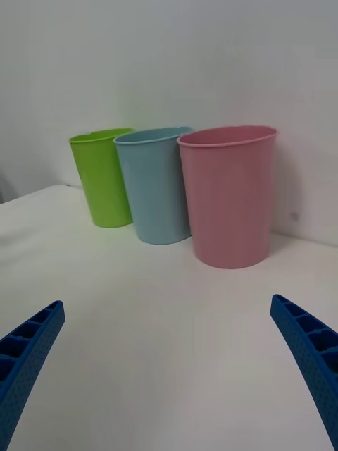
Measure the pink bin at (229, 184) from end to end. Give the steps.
Real size ~ 26.4 cm
Opposite edges: (226, 127), (235, 268)
Size in pixels = sqrt((235 - 226)**2 + (268 - 127)**2) = 141 px
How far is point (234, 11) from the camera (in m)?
0.455
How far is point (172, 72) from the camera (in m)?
0.580
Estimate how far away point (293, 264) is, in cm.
48.2
